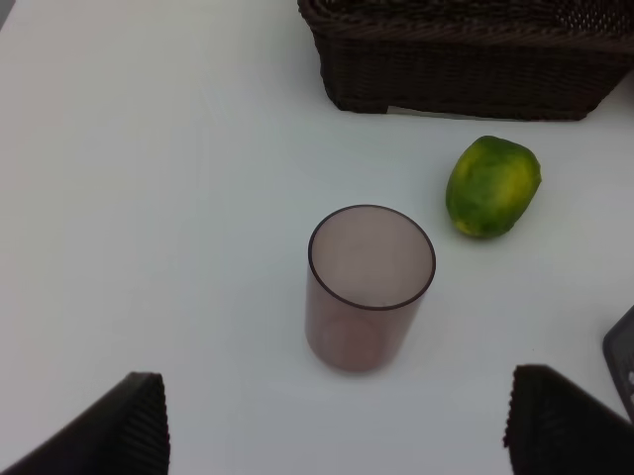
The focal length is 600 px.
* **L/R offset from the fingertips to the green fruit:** right: 11.9 cm
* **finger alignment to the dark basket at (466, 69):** right: 11.5 cm and up: 1.3 cm
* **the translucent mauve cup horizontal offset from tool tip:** right: 2.8 cm
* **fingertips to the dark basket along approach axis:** 40.1 cm
